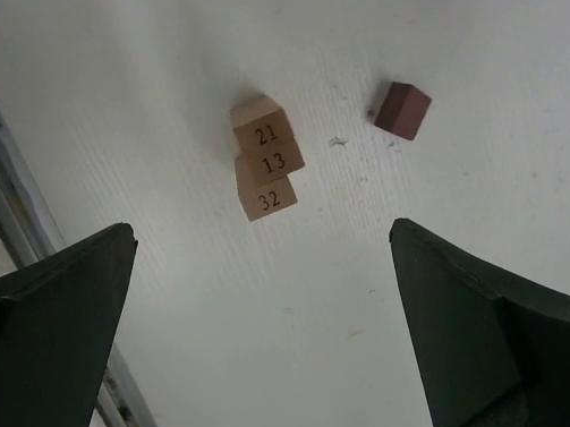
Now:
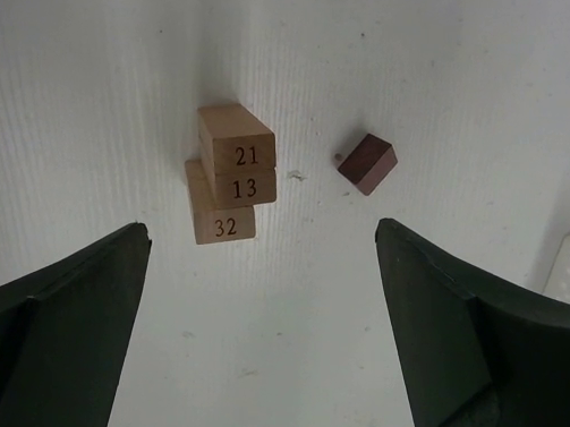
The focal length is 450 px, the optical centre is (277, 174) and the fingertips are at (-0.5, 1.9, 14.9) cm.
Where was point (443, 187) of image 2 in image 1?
[488, 109]
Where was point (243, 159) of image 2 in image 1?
[263, 138]
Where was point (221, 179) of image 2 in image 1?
[251, 161]
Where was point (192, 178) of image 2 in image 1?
[239, 170]
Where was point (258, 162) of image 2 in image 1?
[278, 137]
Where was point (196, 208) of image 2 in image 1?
[241, 191]
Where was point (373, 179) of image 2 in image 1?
[410, 122]
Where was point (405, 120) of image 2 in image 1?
[425, 58]
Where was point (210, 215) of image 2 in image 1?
[253, 194]
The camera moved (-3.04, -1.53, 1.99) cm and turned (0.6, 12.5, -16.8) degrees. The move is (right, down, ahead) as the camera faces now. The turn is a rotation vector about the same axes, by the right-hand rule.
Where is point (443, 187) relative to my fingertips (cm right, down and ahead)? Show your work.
Match in image 1: (488, 109)
Lens distortion: small
With the camera's turn undone = (488, 109) rotated by (-0.6, -12.5, 16.8) degrees = (387, 164)
Shift in x = 387 − 443 = -56 px
Pixels from centre = 387 − 277 = 110 px
Depth = (focal length × move right − pixels from centre × move ahead) / shift = (450 × (-3.04) − 110 × 1.99) / (-56) = (-1368 − 218.9) / (-56) = -1586.9 / (-56) = 28.3 cm
Right of the camera = (x − centre x) × depth / focal length = (443 − 277) × 28.3 / 450 = 10.4 cm
Down from the camera = (y − centre y) × depth / focal length = (187 − 174) × 28.3 / 450 = 0.8 cm
Offset = (right, down, depth) − fingertips = (10.4, 0.8, 28.3) − (-0.5, 1.9, 14.9) = (10.9, -1.1, 13.4) cm
Would closing now pinch that exact spot? no
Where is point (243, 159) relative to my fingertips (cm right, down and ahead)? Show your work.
Match in image 1: (263, 138)
Lens distortion: small
With the camera's turn undone = (263, 138) rotated by (-0.6, -12.5, 16.8) degrees = (175, 125)
Shift in x = 175 − 243 = -68 px
Pixels from centre = 175 − 277 = -102 px
Depth = (focal length × move right − pixels from centre × move ahead) / shift = (450 × (-3.04) − (-102) × 1.99) / (-68) = (-1368 − (-202.98)) / (-68) = -1165.02 / (-68) = 17.1 cm
Right of the camera = (x − centre x) × depth / focal length = (243 − 277) × 17.1 / 450 = -1.3 cm
Down from the camera = (y − centre y) × depth / focal length = (159 − 174) × 17.1 / 450 = -0.6 cm
Offset = (right, down, depth) − fingertips = (-1.3, -0.6, 17.1) − (-0.5, 1.9, 14.9) = (-0.8, -2.5, 2.2) cm
Would closing now pinch that exact spot? no
